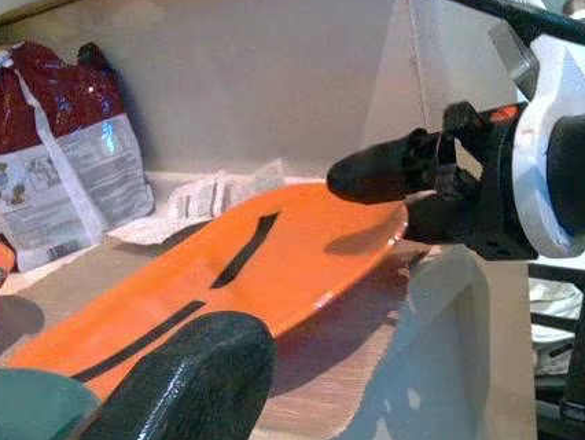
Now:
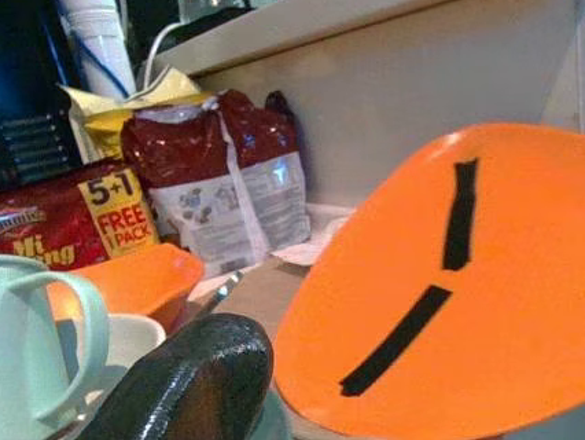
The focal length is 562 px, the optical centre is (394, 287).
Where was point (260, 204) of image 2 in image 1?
[87, 176]
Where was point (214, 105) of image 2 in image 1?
[8, 61]
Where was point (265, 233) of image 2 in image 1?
[99, 209]
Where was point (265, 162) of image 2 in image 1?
[87, 128]
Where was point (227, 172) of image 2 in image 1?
[39, 142]
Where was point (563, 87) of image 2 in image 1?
[402, 28]
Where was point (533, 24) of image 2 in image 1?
out of view
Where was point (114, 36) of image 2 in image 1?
out of view
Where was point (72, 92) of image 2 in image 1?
out of view
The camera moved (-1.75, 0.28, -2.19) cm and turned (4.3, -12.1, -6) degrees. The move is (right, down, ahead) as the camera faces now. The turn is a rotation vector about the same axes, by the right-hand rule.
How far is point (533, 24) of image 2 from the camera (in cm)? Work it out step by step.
Match in image 1: out of view, so can't triangulate
Estimated depth ≈ 35.9 cm
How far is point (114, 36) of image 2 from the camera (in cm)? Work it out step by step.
Match in image 1: out of view, so can't triangulate
Estimated depth ≈ 70.2 cm
